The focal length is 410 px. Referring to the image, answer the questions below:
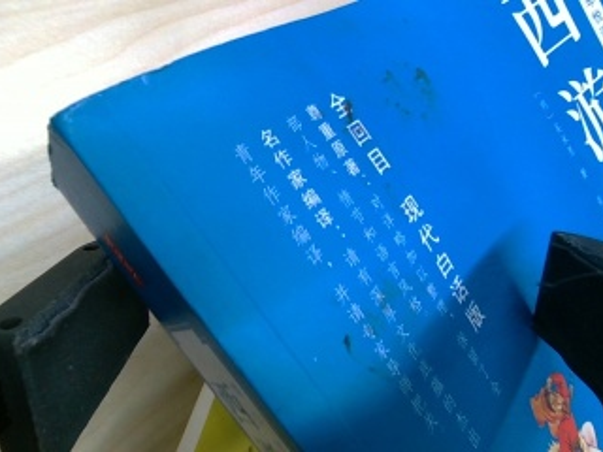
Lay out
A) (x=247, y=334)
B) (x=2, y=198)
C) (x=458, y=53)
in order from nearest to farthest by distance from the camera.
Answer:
(x=247, y=334), (x=458, y=53), (x=2, y=198)

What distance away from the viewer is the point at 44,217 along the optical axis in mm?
140

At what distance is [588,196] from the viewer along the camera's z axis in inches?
4.11

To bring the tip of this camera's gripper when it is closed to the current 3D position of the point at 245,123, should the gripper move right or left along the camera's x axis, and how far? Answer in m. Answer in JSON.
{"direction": "left", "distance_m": 0.019}

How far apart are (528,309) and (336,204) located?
1.77 inches

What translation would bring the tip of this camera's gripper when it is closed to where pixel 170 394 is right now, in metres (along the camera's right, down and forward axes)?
(-0.056, 0.052, 0.030)

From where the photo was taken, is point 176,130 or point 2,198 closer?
point 176,130

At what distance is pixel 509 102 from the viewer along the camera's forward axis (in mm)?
99

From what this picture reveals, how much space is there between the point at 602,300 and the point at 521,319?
0.047ft

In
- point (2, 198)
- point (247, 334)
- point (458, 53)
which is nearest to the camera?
point (247, 334)

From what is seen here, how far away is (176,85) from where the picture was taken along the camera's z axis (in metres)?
0.066

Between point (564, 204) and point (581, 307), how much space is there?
2.9 cm

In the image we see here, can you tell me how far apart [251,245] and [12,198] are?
11.6 centimetres

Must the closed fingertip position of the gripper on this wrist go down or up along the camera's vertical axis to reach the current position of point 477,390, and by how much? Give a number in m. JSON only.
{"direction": "down", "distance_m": 0.025}

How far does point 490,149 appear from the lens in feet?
0.309

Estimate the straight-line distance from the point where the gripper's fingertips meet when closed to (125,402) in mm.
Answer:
89

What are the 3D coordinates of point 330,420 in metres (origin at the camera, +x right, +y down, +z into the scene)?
(0.005, 0.030, 0.063)

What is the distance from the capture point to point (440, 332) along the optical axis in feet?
0.255

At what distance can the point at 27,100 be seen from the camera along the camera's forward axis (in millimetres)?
148

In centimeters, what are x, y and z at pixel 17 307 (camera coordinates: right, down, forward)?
(-4.3, 1.2, 6.1)

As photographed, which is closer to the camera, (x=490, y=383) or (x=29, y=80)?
(x=490, y=383)

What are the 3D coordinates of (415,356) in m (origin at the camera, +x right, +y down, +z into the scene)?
(0.020, 0.023, 0.072)

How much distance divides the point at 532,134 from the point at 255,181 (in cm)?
7.5

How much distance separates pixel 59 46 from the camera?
6.24 inches

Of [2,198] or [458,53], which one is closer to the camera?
[458,53]

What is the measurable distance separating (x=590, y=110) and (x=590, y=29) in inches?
0.96

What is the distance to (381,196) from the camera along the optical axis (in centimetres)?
7.8
